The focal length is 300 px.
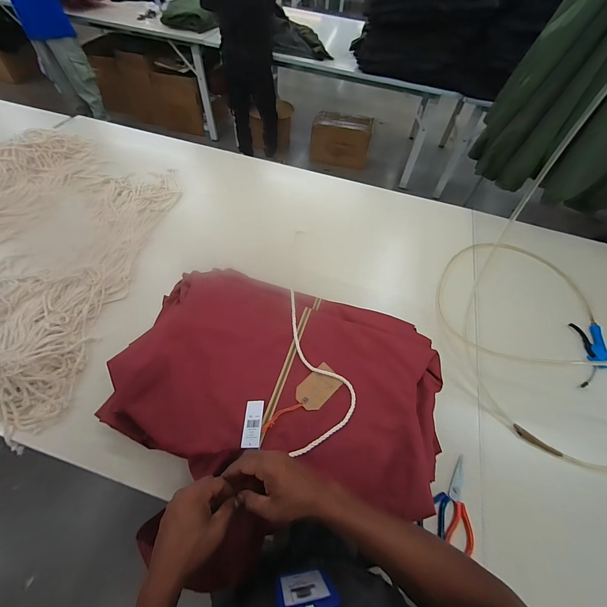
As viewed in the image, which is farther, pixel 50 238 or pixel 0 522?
pixel 0 522

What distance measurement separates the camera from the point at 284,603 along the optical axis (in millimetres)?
332

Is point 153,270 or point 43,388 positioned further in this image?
point 153,270

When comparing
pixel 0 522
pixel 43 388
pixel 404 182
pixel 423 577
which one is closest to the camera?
pixel 423 577

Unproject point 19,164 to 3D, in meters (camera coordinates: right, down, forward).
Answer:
(-0.972, -0.478, 1.016)

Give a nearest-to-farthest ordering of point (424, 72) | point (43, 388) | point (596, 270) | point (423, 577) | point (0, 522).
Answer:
point (423, 577), point (43, 388), point (596, 270), point (0, 522), point (424, 72)

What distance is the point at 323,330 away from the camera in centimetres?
66.4

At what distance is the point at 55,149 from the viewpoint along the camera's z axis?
3.559ft

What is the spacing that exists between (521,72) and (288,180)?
0.897 meters

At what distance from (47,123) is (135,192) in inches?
43.46

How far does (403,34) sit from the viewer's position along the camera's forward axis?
1774 mm

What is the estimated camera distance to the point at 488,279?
0.980 m

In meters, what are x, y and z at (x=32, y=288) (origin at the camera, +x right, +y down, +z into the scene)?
(-0.719, -0.039, 0.787)

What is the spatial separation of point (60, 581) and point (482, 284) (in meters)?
1.815

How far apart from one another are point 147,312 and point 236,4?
1.970 metres

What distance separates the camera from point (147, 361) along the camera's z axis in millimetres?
554

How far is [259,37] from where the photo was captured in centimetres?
184.9

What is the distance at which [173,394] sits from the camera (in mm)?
540

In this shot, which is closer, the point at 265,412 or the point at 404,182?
the point at 265,412

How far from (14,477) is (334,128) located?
9.505 feet

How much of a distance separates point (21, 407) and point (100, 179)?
0.807 m

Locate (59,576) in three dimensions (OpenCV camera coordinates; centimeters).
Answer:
(-87.8, 98.1, 106.6)

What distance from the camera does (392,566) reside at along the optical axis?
1.156 ft
